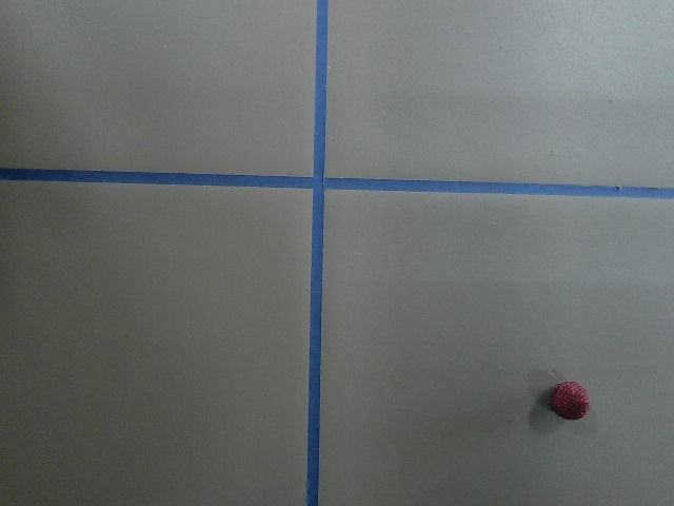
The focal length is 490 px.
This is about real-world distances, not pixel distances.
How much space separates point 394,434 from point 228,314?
0.17 m

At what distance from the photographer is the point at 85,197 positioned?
0.41 metres

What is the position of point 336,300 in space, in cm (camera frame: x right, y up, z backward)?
(-0.1, -3.8, -41.4)

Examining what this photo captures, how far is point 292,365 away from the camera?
409 mm

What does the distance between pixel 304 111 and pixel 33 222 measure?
0.24 meters

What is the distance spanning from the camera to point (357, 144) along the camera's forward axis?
420 mm

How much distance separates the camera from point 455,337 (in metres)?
0.42

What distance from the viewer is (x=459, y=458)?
1.359 ft

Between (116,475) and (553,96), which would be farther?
(553,96)

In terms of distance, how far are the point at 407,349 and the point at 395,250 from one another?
0.278 feet

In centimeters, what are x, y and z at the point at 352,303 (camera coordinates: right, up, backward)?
(1.2, -4.0, -41.4)

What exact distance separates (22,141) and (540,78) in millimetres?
445

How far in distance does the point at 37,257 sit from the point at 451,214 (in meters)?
0.35

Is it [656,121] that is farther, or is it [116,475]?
[656,121]

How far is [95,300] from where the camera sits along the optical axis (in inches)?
15.82

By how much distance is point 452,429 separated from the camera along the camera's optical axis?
1.361 feet

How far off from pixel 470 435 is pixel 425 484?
0.06 m

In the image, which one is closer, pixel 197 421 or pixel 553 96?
pixel 197 421

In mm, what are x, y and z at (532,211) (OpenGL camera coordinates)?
(170, 39, -427)

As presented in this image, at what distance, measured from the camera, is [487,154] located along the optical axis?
427 mm

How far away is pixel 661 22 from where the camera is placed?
0.44 meters
